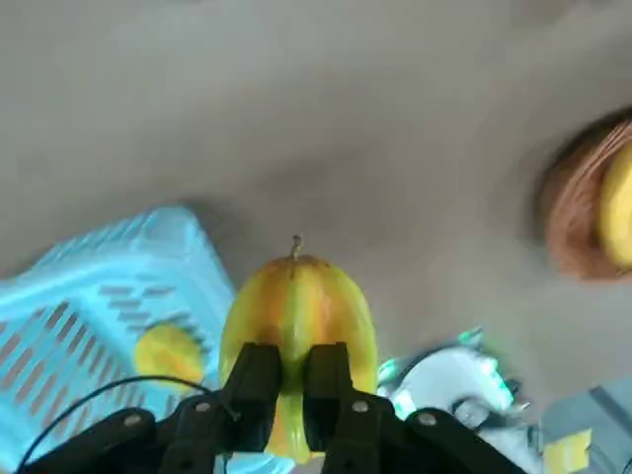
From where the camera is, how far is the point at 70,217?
421 mm

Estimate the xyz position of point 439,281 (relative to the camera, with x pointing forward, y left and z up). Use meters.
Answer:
(0.563, -0.178, -0.060)

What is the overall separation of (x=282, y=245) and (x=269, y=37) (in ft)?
0.77

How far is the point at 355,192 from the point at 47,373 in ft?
1.27

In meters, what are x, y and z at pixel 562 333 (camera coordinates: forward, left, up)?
(0.674, -0.433, -0.164)

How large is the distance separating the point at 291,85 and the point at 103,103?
0.19 meters

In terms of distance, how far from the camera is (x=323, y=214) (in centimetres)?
47.6

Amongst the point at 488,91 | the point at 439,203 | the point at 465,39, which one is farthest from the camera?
the point at 439,203

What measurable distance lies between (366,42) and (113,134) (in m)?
0.28

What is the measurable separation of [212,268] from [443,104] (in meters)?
0.32

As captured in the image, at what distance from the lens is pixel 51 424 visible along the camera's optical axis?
36.5cm

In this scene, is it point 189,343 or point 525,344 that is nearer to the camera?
point 189,343

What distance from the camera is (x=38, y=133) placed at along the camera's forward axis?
376 mm

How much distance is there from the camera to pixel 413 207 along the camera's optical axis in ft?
1.62

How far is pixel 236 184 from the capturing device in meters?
0.44

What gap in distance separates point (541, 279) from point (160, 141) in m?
0.58

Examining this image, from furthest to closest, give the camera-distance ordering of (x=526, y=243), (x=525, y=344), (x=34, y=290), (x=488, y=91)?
(x=525, y=344)
(x=526, y=243)
(x=488, y=91)
(x=34, y=290)

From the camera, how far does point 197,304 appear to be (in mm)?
291

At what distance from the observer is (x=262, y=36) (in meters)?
0.37

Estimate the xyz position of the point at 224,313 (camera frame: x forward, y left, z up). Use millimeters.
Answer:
(313, 77, -59)

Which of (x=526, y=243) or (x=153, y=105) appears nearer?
(x=153, y=105)

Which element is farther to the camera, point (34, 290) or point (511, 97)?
point (511, 97)

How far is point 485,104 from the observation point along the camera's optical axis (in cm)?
44.4
